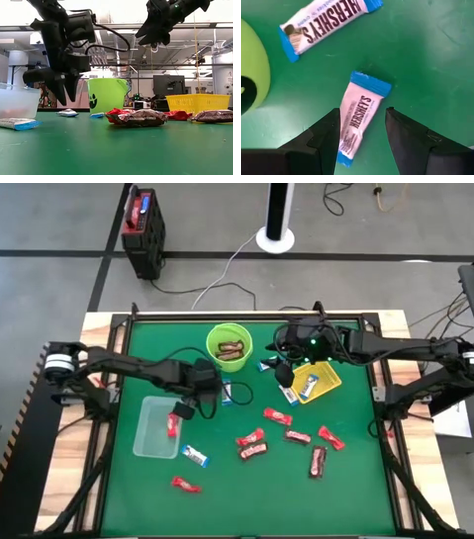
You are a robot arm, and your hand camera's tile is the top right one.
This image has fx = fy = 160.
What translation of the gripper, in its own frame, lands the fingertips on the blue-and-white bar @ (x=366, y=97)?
Looks like 0.5 centimeters to the right, 0.2 centimeters up and 2.5 centimeters forward.
